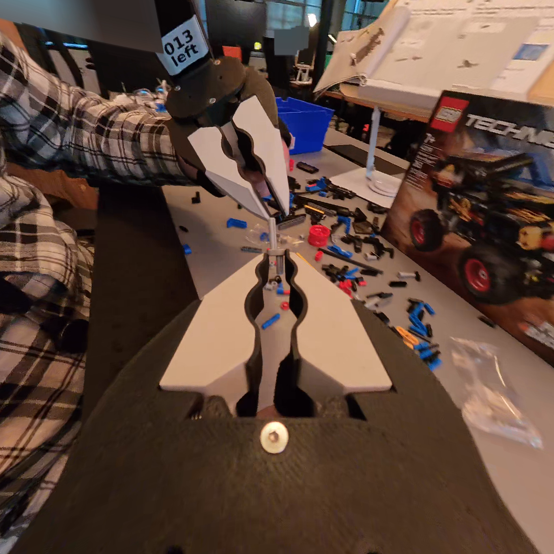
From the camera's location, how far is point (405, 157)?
210.4 cm

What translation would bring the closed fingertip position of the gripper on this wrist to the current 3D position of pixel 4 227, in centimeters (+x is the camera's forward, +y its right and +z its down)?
(6.4, -25.4, -3.1)

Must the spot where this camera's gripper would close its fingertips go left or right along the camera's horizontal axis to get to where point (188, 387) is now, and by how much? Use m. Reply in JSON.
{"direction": "left", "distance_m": 0.025}

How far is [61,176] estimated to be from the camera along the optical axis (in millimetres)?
635

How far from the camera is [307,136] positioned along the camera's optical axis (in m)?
0.641

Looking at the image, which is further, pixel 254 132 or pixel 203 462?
pixel 254 132

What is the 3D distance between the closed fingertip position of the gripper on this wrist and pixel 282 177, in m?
0.057

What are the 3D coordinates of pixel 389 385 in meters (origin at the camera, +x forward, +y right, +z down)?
(0.064, 0.031, 0.030)

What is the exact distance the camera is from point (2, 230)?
213 mm

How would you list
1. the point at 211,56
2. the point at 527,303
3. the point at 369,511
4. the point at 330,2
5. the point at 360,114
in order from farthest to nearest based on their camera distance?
1. the point at 360,114
2. the point at 330,2
3. the point at 527,303
4. the point at 211,56
5. the point at 369,511

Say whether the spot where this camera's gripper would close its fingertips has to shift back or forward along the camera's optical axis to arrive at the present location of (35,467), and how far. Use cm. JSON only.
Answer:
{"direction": "forward", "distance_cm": 6.9}

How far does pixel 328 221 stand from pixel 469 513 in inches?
15.79

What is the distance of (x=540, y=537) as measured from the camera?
5.79 inches

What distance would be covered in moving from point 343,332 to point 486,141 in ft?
0.955

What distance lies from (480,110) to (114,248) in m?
0.432

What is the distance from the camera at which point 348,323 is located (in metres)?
0.083

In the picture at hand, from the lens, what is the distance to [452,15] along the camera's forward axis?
37.9 centimetres

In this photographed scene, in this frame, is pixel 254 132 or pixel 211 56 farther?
pixel 211 56

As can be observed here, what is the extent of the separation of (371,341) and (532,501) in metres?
0.212

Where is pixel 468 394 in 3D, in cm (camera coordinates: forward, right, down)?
(20.5, 16.9, 10.3)

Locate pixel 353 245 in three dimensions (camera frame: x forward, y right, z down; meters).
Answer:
(0.363, 0.119, -0.049)

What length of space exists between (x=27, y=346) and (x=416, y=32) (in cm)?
68.9

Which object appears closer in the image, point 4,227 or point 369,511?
point 369,511

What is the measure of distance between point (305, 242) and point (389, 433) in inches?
12.73

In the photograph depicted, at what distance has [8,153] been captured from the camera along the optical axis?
0.310 metres

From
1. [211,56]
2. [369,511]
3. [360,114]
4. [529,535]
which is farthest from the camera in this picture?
[360,114]

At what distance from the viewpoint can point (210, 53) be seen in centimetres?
20.1
